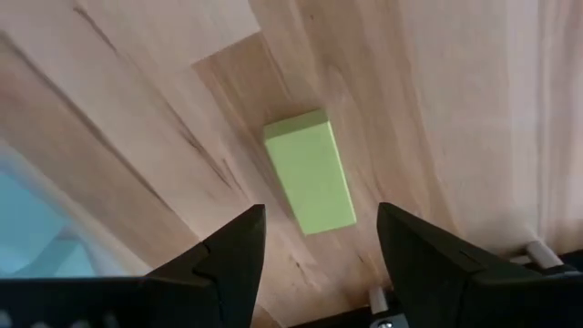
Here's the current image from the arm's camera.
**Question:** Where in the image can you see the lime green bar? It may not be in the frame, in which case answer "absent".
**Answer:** column 310, row 171

